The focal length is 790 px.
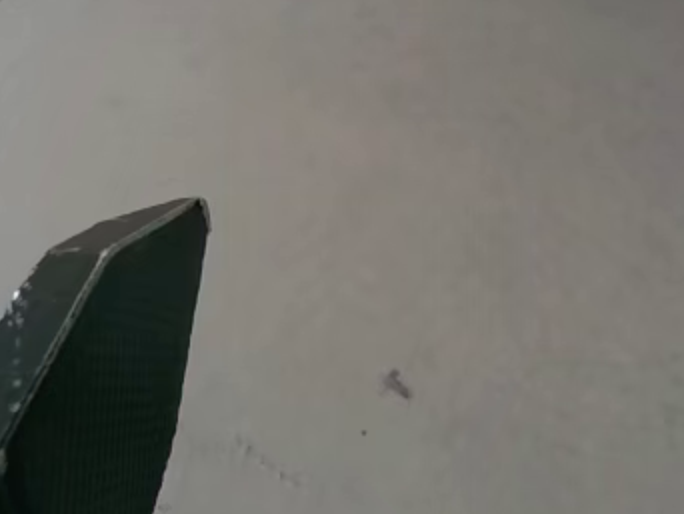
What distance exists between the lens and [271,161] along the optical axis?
0.258 m

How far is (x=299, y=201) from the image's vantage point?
246mm

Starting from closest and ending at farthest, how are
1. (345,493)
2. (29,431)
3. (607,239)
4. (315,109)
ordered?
(29,431) → (345,493) → (607,239) → (315,109)

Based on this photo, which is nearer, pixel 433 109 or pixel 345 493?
pixel 345 493

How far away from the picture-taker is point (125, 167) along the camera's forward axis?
258mm

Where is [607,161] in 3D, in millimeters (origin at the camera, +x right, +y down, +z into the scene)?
(87, -31, 251)

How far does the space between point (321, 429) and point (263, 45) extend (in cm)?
16.0

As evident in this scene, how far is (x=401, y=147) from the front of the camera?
259 millimetres

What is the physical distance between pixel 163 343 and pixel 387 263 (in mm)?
143

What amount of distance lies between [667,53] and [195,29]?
18.2cm

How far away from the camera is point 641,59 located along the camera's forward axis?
0.931 ft

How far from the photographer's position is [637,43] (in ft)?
0.952

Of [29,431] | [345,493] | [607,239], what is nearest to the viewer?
[29,431]

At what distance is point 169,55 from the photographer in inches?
11.66

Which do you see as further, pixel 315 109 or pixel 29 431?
pixel 315 109

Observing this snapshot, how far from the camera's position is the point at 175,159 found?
10.24 inches

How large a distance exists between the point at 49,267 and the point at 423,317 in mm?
149

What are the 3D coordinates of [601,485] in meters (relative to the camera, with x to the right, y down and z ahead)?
(0.060, 0.053, 0.183)

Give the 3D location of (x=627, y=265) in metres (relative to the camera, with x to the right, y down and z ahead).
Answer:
(0.082, 0.002, 0.224)

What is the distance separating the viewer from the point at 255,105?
27.6 cm

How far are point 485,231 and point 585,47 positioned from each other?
104mm

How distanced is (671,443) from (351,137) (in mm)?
136

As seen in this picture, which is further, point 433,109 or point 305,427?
point 433,109
